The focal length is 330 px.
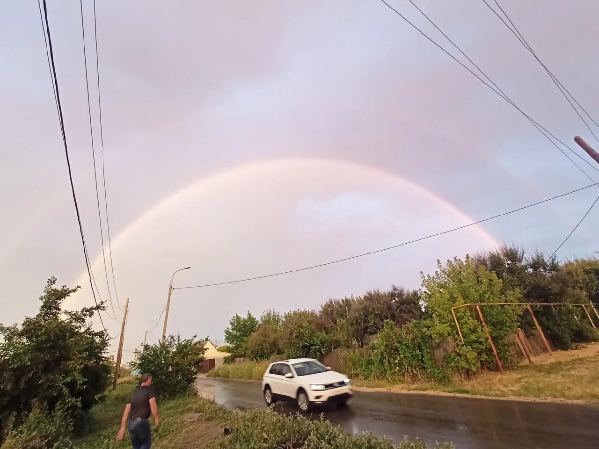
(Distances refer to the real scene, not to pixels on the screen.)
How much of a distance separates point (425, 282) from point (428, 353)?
11.4 ft

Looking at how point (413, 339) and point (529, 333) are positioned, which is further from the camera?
point (529, 333)

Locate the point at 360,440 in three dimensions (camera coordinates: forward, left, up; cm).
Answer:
(471, -88, -312)

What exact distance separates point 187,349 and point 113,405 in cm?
544

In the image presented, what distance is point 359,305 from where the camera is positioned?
28359 millimetres

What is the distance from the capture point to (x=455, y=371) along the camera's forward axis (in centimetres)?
1401

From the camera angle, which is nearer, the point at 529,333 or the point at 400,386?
the point at 400,386

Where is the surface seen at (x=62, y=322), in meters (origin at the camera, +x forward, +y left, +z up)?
(11.22, 8.15, -3.36)

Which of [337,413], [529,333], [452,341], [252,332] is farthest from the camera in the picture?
[252,332]

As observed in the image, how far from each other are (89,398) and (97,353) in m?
2.58

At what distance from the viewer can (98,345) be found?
587 inches

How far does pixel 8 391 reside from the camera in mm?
9773

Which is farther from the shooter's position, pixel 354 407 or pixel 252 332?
pixel 252 332

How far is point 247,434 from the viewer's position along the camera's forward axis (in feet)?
20.8

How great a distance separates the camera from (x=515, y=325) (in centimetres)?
1417

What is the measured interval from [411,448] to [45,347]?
38.4 ft

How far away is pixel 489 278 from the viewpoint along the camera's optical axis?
1608 cm

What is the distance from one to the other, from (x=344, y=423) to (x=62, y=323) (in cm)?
979

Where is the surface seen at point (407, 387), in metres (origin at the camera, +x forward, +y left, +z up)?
(14.60, -4.84, -7.26)

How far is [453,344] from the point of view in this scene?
14180 mm

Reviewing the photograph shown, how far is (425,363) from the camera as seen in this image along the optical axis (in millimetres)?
14984

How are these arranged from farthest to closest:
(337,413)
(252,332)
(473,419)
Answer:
(252,332) > (337,413) > (473,419)

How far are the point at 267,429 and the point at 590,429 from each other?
6.32 m
